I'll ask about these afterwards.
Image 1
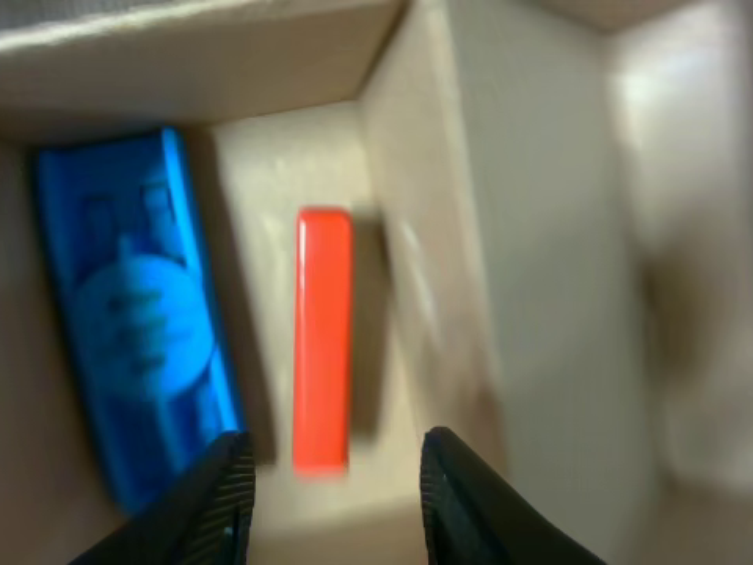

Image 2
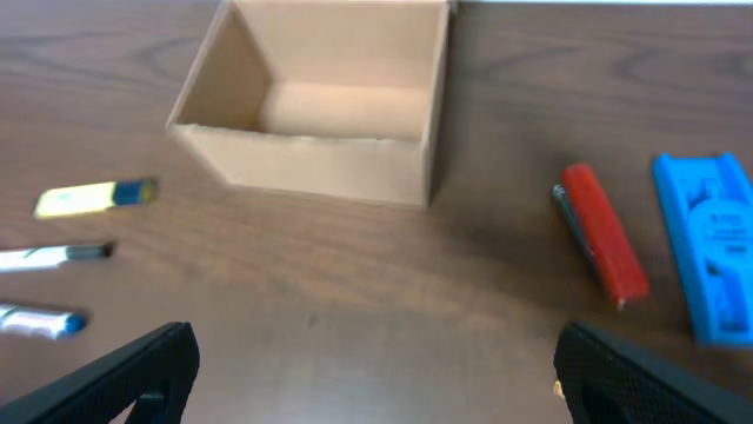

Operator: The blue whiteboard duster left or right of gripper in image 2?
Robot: right
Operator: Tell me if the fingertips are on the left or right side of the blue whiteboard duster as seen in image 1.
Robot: right
